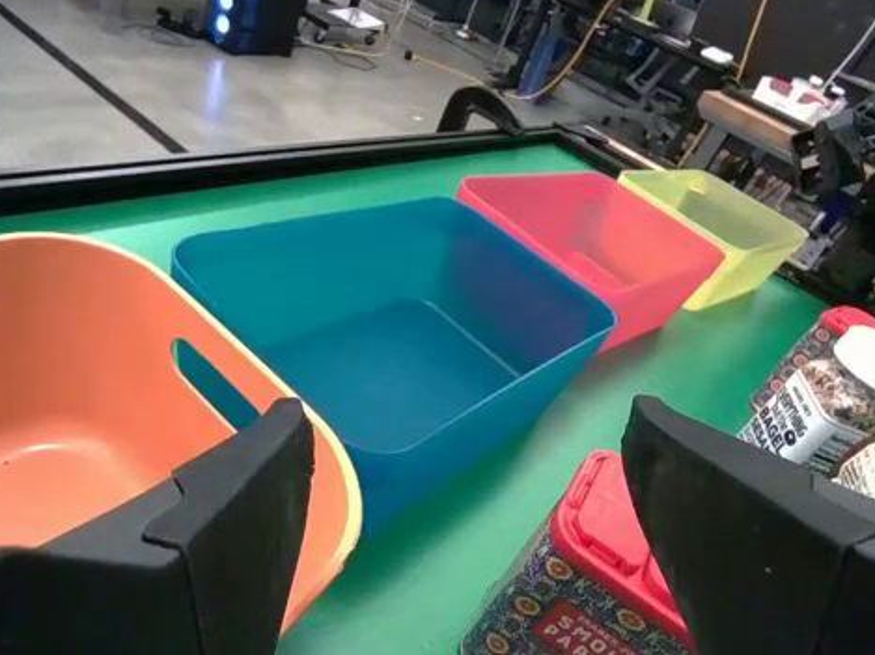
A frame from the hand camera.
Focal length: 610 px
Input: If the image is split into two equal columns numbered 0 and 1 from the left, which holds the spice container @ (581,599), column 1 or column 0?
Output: column 1
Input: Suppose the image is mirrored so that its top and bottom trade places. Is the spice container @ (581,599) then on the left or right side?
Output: right
